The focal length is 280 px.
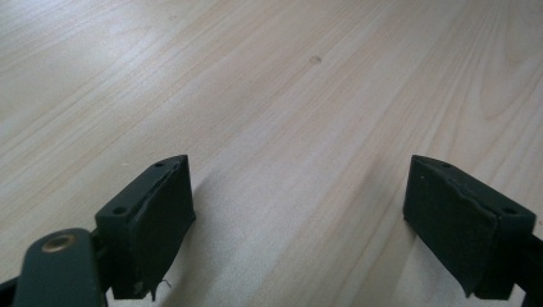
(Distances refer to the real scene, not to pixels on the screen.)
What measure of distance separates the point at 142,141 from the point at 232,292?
7.3cm

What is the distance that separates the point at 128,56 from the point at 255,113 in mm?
77

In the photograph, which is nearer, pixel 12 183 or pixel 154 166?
pixel 154 166

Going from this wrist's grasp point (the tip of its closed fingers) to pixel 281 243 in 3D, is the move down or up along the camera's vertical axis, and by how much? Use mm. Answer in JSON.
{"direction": "down", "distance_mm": 25}

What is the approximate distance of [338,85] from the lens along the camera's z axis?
134mm

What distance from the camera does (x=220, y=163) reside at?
0.116 metres

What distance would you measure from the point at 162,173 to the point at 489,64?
0.532 ft

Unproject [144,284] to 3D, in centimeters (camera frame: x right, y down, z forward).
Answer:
(-2.9, 2.9, 6.2)

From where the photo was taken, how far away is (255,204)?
107 mm

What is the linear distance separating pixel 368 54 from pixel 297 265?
0.362ft

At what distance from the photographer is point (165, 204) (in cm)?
7.3

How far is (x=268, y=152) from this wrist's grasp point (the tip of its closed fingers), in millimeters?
14

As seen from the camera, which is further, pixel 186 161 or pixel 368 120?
pixel 368 120

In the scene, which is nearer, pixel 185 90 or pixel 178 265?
pixel 178 265

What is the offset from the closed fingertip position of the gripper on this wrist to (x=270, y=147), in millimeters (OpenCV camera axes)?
(-10, -10, 5)

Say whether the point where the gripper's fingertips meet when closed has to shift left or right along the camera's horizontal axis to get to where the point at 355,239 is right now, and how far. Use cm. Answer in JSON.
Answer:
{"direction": "right", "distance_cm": 2.1}

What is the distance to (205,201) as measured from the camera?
0.353 feet

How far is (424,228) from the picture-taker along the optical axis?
83mm

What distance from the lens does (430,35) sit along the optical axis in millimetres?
150

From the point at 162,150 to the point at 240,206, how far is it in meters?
0.043

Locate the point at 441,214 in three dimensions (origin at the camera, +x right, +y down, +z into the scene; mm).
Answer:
(46, 17, 76)

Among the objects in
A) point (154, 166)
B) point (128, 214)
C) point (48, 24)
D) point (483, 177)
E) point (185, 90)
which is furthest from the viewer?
point (48, 24)

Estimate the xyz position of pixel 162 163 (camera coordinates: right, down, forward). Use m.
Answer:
(-0.033, 0.003, 0.083)

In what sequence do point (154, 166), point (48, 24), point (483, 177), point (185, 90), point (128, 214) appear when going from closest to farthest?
point (128, 214) → point (154, 166) → point (483, 177) → point (185, 90) → point (48, 24)

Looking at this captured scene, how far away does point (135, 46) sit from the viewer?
0.485ft

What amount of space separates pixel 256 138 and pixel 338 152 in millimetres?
35

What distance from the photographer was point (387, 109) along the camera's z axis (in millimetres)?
127
